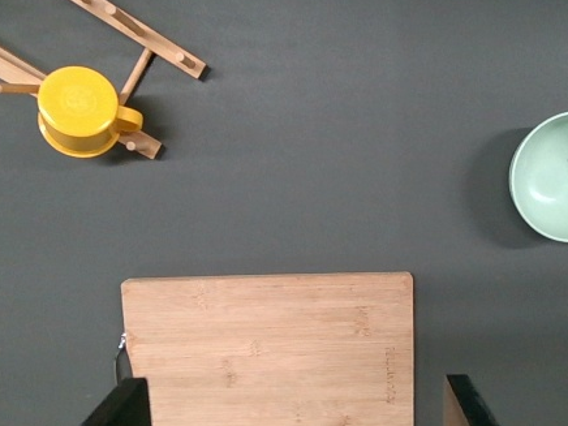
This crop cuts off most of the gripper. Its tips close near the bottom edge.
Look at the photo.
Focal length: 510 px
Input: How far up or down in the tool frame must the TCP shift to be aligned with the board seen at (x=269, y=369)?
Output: down: 15.0 cm
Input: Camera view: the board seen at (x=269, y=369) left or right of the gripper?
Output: left
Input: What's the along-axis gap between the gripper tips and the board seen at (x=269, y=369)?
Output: 41.0 cm
